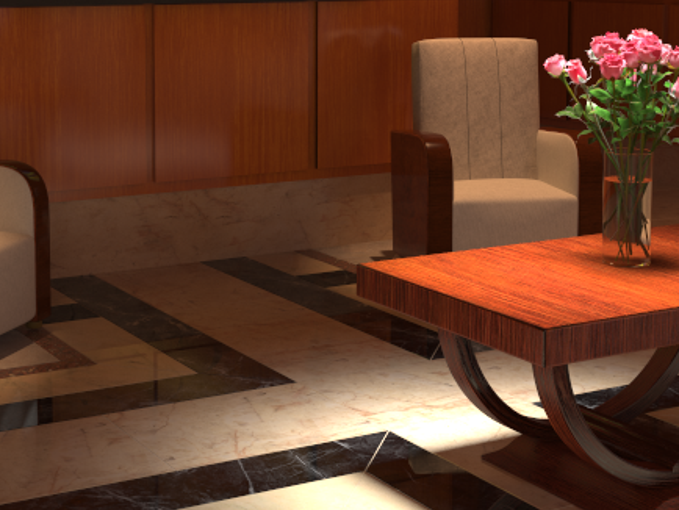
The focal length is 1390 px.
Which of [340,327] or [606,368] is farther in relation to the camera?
[340,327]

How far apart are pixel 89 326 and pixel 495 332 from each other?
224cm

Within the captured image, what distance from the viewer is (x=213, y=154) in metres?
5.95

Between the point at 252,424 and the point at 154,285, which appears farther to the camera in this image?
the point at 154,285

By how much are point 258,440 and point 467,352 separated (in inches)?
26.8

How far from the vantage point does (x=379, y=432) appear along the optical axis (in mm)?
3951

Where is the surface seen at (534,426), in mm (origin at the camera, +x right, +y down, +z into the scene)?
(497, 435, 3700)

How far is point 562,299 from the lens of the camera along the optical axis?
3237 mm

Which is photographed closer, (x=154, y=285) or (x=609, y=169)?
(x=609, y=169)

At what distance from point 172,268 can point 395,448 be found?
2.30 m

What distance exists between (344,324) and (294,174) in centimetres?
131

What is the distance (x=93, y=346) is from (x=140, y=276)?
1.06 metres

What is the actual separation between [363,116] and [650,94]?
293 centimetres

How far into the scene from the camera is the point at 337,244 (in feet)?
21.1

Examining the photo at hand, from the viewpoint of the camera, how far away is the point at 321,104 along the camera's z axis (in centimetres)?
619

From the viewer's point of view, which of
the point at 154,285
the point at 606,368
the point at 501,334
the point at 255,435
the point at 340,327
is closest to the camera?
the point at 501,334

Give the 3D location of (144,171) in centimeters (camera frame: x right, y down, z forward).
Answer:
(-82, -35, 579)

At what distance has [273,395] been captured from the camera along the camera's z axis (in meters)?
4.26

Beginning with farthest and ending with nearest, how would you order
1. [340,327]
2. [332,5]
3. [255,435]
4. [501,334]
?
[332,5]
[340,327]
[255,435]
[501,334]

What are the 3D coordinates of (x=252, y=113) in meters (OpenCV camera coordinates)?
(-0.38, -0.62, 6.02)

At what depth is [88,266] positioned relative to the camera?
19.0 feet

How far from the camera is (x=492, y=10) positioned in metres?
9.37

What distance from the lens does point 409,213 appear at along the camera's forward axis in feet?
19.1
